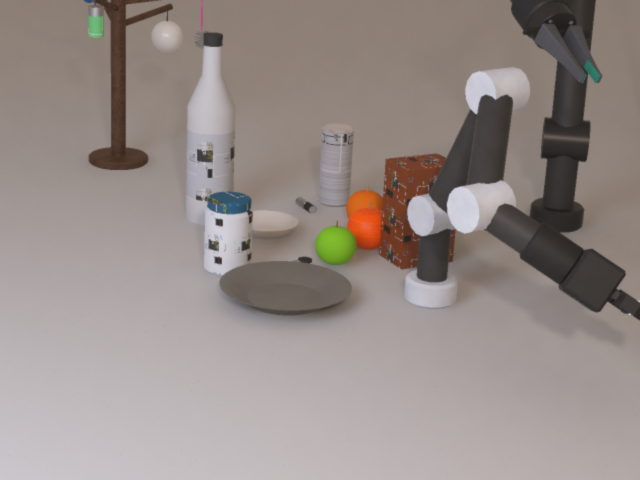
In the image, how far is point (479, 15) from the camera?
13.415 ft

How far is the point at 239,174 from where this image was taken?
2.414 metres

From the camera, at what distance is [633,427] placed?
155.3 centimetres

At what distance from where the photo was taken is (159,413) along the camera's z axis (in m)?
1.528

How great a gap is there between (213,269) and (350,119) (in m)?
0.967

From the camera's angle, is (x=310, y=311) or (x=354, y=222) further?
(x=354, y=222)

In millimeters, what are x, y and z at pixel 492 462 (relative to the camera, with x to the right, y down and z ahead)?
(188, 242, 1458)

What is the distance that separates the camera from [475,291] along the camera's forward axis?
1.932 m

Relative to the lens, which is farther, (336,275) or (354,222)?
(354,222)

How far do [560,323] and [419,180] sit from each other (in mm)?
301

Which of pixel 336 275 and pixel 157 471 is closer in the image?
pixel 157 471

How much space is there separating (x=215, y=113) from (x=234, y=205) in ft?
0.798

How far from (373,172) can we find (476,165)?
855 mm

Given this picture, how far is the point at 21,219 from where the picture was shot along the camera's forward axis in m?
2.128

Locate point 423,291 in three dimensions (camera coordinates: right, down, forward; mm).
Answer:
(143, 71, 1851)

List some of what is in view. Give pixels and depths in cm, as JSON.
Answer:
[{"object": "plate", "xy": [285, 287], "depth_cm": 189.9}, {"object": "battery", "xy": [96, 21], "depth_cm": 221.9}]

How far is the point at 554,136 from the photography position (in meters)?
2.155

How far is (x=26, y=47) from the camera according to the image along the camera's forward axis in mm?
3337
